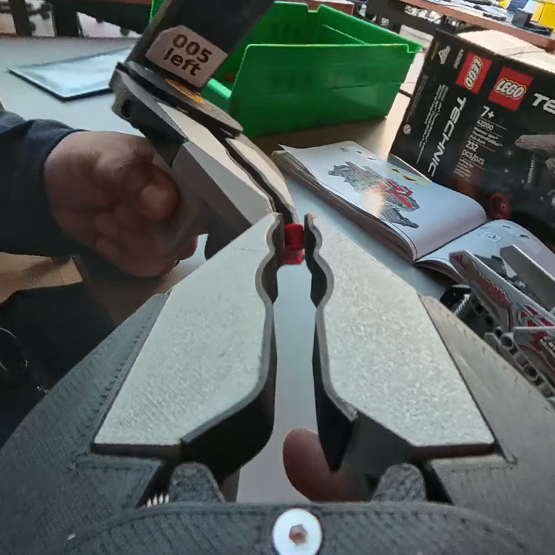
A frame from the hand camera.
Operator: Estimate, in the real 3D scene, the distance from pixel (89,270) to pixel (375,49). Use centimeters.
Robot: About 40.9 centimeters.
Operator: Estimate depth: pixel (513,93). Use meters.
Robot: About 0.349 meters.
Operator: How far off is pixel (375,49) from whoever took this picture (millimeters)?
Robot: About 469 millimeters.
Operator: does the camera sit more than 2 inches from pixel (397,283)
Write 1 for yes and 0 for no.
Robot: 1
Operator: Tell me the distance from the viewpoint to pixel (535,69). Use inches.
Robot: About 13.0 inches.
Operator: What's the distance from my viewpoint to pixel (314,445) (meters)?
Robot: About 0.202 meters.
